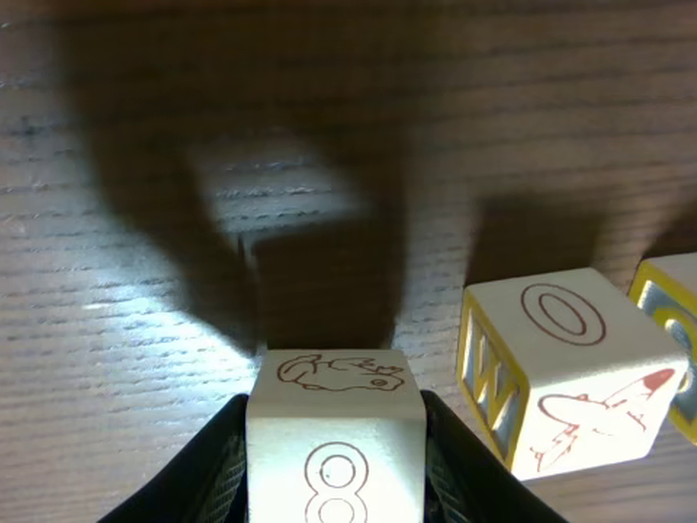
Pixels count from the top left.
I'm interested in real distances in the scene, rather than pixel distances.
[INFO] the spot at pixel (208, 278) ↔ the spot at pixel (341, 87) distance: 4.5 centimeters.
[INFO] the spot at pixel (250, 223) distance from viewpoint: 9.1 centimeters.
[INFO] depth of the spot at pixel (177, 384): 10.8 centimeters.
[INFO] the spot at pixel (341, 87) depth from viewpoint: 8.1 centimeters.
